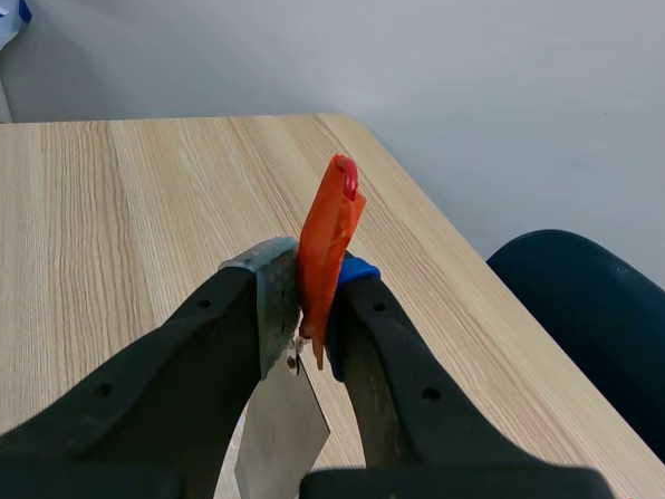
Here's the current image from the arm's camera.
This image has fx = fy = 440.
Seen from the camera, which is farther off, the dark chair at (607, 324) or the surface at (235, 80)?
The surface at (235, 80)
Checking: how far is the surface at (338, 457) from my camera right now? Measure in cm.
Roughly 34.9 centimeters
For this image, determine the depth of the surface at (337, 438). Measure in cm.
Roughly 36.0 centimeters
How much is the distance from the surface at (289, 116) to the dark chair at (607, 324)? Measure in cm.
Roughly 54.0 centimeters
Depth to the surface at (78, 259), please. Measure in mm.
Roughly 433 millimeters
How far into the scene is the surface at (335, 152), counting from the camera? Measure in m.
Roughly 0.667 meters
